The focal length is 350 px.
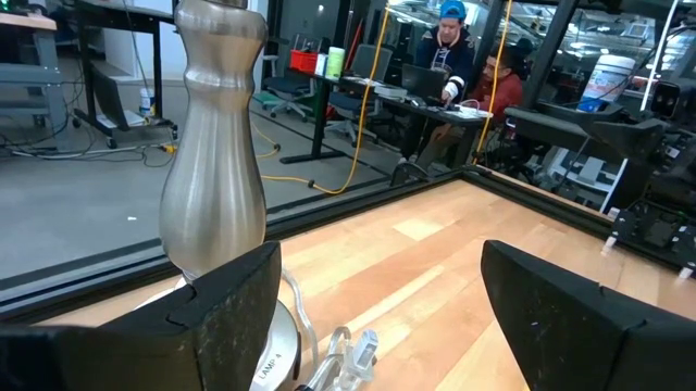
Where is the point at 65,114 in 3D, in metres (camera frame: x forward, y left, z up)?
(2.445, 2.005, 0.596)

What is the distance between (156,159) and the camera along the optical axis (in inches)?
101.47

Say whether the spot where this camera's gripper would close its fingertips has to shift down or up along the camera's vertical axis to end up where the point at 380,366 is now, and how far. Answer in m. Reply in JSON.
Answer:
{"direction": "down", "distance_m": 0.122}

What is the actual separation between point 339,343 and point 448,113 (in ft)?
6.28

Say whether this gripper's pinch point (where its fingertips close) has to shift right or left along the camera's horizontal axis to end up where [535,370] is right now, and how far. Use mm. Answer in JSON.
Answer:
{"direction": "right", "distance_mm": 32}

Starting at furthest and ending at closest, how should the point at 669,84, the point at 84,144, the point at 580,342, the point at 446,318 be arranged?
the point at 84,144, the point at 669,84, the point at 446,318, the point at 580,342

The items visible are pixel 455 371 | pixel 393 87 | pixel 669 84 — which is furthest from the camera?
pixel 393 87

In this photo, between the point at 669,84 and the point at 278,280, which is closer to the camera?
the point at 278,280

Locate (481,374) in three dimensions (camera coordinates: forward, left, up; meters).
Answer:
(0.308, -0.115, -0.154)

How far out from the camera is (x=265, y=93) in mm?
4029

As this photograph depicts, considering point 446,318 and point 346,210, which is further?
point 346,210

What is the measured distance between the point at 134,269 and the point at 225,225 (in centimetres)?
21.1

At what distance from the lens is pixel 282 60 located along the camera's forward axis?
4178 mm

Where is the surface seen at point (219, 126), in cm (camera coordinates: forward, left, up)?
(16.9, 6.3, 3.5)

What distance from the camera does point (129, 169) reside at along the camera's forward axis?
7.665ft

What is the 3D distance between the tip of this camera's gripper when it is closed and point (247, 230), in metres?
0.10

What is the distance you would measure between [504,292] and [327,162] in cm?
292.4

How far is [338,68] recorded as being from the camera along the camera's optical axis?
7.660 feet

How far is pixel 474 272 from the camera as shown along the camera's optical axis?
45.9 cm

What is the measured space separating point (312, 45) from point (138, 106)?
68.07 inches

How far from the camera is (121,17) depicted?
2.49m

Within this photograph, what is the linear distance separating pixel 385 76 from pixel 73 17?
2144 millimetres

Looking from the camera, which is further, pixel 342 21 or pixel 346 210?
pixel 342 21

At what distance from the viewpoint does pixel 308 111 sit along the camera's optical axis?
3861 mm

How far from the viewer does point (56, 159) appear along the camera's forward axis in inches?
89.38

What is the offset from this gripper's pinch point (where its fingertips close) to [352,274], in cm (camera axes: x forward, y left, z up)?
(29.6, 0.8, -6.7)

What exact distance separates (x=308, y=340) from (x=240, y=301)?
250mm
